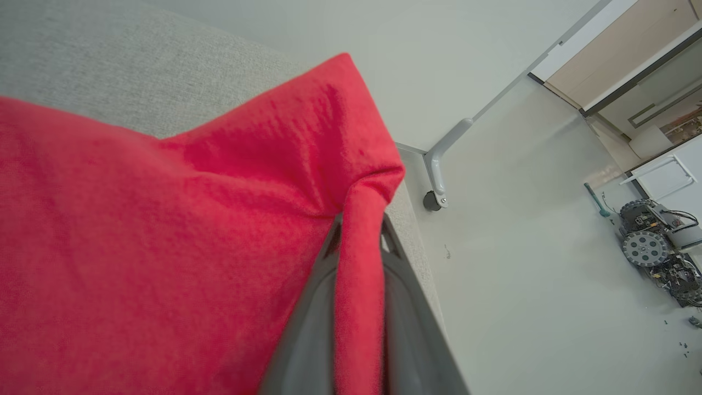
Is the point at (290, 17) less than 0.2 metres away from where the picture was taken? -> Nope
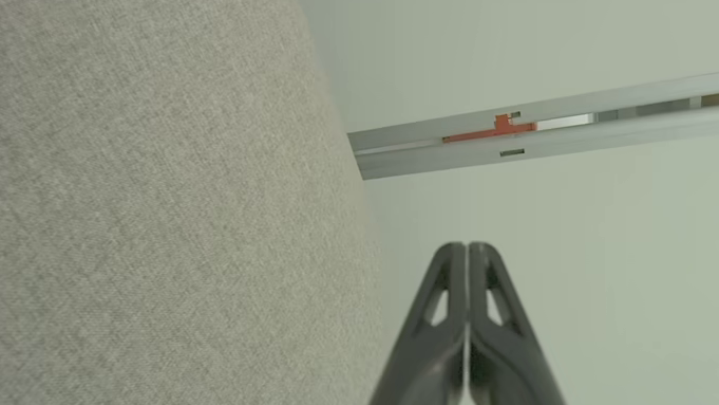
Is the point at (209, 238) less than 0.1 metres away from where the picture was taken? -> Nope
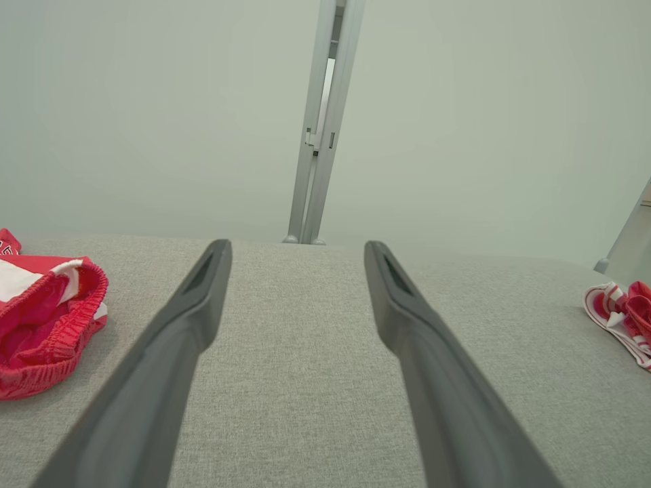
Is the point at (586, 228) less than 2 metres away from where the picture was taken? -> Yep
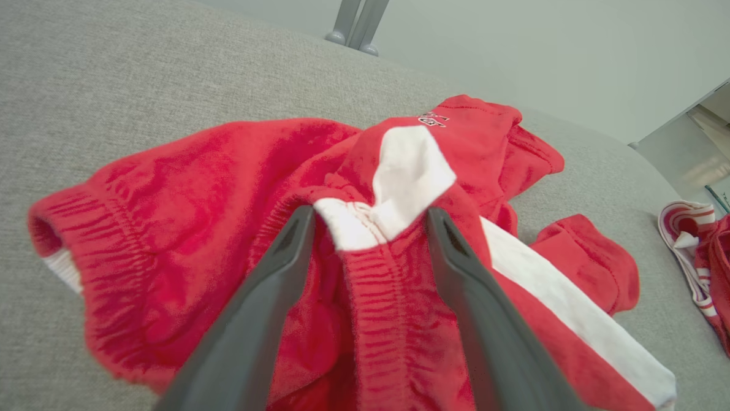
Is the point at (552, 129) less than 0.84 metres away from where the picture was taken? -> Yep
